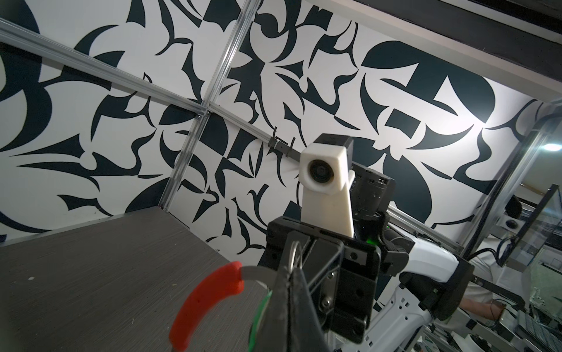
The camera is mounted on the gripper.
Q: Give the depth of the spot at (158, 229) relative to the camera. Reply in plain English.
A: Its depth is about 0.692m.
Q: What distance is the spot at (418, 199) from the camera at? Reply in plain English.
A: The depth is 0.651m.
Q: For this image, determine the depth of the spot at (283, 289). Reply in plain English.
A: About 0.075m from the camera.
